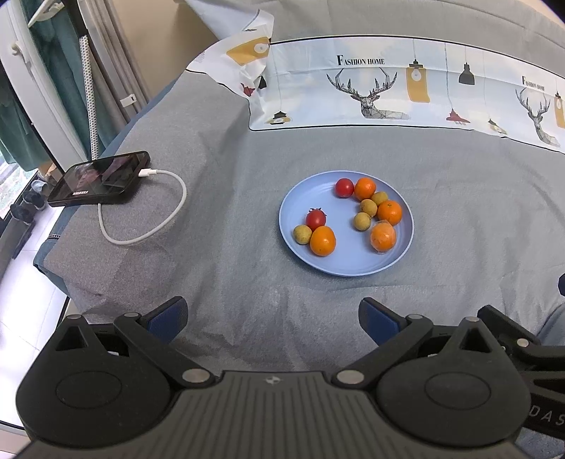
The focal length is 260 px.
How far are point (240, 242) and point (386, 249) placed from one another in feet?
0.685

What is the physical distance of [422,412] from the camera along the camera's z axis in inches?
1.66

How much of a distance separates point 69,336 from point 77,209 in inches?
9.82

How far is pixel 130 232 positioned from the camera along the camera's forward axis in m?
0.235

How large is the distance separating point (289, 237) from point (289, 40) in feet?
1.716

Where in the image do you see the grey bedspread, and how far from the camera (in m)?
(229, 268), 0.361 m

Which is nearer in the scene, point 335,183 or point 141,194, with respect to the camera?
point 141,194

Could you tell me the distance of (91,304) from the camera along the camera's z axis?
19.5cm

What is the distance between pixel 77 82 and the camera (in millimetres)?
522

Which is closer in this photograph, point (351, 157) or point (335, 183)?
point (335, 183)

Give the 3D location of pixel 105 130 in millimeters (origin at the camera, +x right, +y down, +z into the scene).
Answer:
(-555, -346, 676)

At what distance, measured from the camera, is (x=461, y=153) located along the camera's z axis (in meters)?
0.444

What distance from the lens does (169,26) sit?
635mm

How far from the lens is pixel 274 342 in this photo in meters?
0.294

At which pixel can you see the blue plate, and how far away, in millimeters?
[356, 267], 332 millimeters

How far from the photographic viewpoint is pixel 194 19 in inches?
24.17

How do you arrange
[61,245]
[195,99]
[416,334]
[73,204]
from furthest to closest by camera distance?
[195,99]
[73,204]
[61,245]
[416,334]

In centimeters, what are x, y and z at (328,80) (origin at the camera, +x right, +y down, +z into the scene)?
(13.9, -40.8, 59.1)

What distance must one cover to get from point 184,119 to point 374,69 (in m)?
0.508
